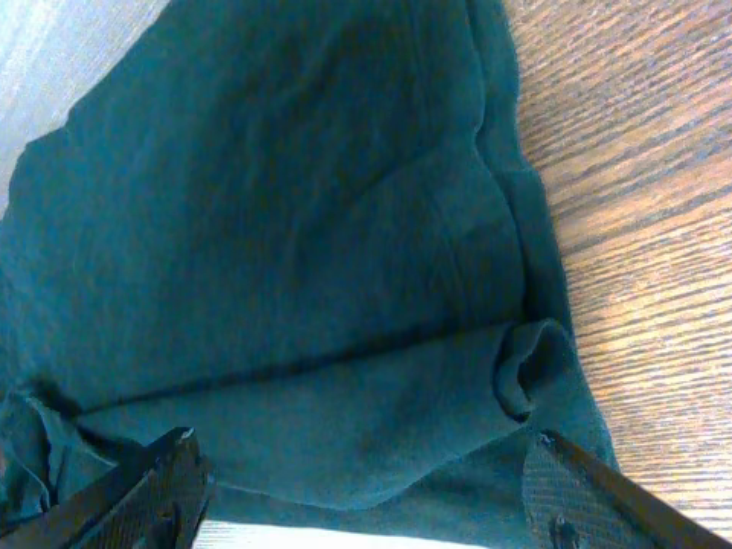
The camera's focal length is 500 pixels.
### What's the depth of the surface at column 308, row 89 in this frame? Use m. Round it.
Approximately 0.20 metres.

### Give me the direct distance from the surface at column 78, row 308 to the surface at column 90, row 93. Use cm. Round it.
Approximately 14 centimetres.

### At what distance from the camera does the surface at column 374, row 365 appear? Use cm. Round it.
Approximately 18 centimetres.

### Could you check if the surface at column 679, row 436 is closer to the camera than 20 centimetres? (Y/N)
Y.

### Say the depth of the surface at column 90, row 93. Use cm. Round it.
Approximately 30 centimetres.

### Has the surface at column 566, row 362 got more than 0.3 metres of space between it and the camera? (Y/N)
N.

